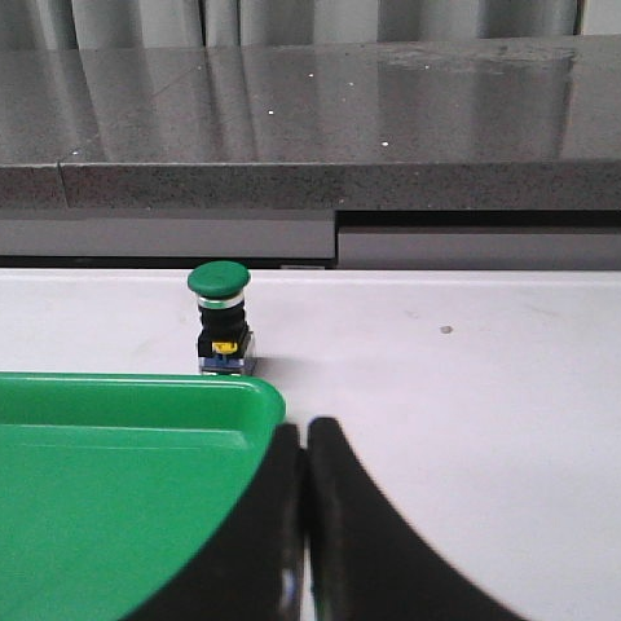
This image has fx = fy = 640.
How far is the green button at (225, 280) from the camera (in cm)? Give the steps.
Actual size: about 3.6 cm
Opposite edges: (188, 280), (249, 280)
Size in the image = 249 - 188 = 61 px
Distance = focal length * actual size / size in the image = 640 * 3.6 / 61 = 37.8 cm
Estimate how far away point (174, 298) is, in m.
0.522
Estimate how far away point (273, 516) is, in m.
0.081
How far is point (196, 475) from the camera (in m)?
0.348
